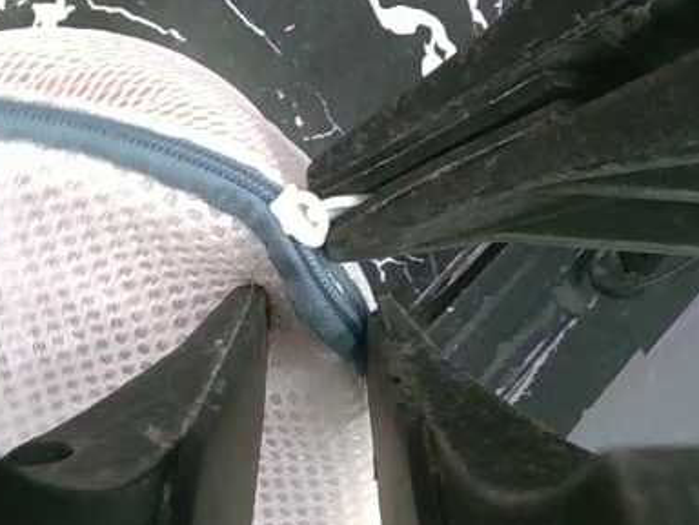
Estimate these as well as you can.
Question: I need to know: is the point at <192, 257> nearer the camera than the point at <355, 447> is? True or false?
Answer: true

Question: Depth comparison between the point at <357, 518> and the zip at <113, 135>: which is farther?
Answer: the point at <357, 518>

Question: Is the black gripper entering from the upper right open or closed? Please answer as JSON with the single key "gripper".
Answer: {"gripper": "closed"}

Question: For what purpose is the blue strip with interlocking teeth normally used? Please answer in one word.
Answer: Fastening

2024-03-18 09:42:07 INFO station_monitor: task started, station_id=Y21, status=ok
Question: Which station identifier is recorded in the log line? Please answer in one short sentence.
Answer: The recorded station identifier is Y21.

Question: Do you think the point at <304, 8> or the point at <117, 101> is closer to the camera?
Answer: the point at <117, 101>

Question: Distance of the point at <106, 372> from the lens? Roughly is fine. Don't use digits.
Answer: one hundred thirty-nine millimetres

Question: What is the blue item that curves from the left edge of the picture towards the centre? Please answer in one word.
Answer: Zip

